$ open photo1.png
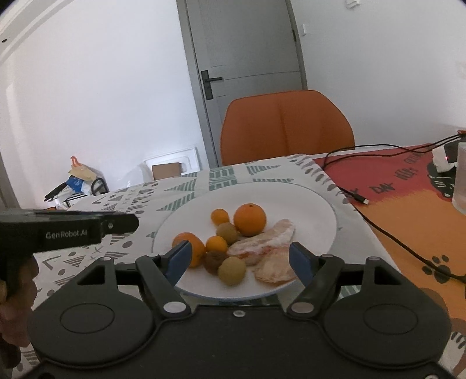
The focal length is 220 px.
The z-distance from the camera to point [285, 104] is 74.8 cm.
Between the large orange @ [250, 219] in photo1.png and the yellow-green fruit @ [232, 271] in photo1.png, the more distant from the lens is the large orange.
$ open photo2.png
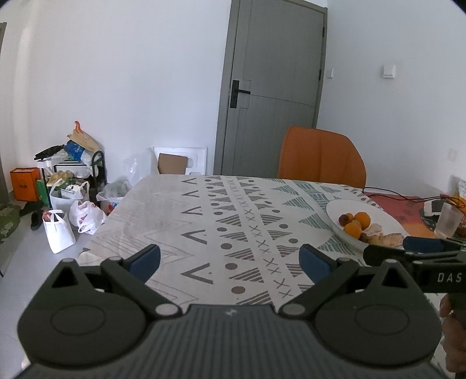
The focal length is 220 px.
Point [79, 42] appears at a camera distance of 120.1 cm.
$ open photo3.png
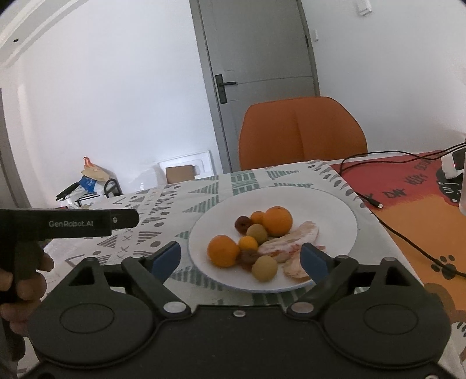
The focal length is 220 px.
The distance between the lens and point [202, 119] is 163.9 cm.
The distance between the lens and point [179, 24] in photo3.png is 129.9 cm.
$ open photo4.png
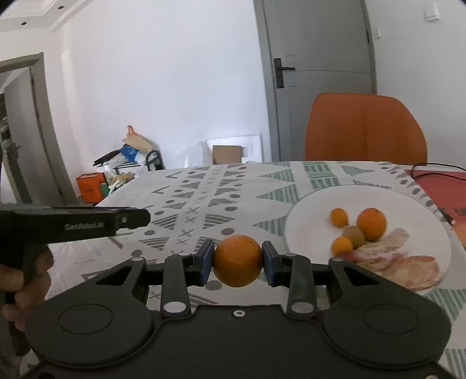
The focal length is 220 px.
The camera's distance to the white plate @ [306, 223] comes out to 25.2 cm.
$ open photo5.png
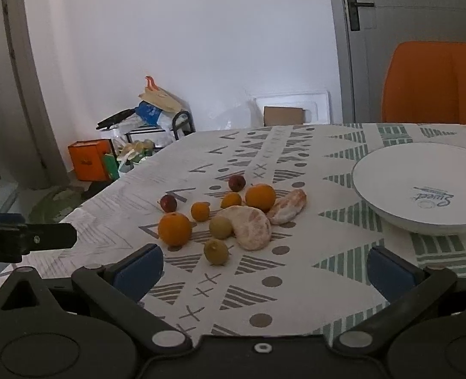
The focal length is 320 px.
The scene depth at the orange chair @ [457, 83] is 69.9 cm.
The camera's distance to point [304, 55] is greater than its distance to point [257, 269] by 137.4 cm.
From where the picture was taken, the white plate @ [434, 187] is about 35.4 cm away.
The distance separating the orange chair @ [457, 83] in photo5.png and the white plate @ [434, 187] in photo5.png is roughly 58.6 cm.
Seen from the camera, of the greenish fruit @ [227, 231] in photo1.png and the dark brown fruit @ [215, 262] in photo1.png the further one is the greenish fruit.
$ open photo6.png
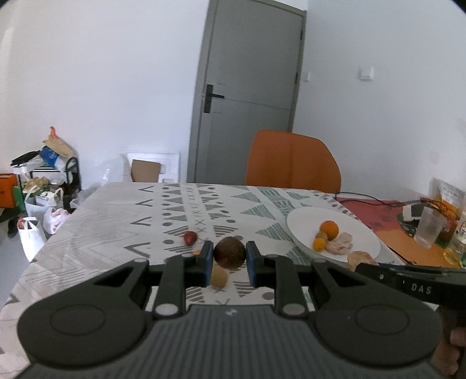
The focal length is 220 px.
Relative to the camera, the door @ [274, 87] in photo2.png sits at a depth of 164.5 cm.
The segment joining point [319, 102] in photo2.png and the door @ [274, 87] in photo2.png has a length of 44.8 cm.
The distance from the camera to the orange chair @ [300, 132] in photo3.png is 77.3 cm.
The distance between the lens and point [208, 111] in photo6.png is 165.5 cm.
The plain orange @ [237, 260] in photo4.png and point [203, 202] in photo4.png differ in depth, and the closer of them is the plain orange @ [237, 260] in photo4.png.
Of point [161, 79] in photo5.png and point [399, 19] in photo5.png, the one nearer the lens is point [399, 19] in photo5.png.
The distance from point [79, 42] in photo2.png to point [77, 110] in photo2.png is 65.3 cm.
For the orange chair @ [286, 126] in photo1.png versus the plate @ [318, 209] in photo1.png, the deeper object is the orange chair.
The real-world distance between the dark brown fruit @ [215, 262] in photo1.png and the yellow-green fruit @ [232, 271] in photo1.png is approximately 2.5 cm.
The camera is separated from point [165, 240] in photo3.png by 33.0 cm.
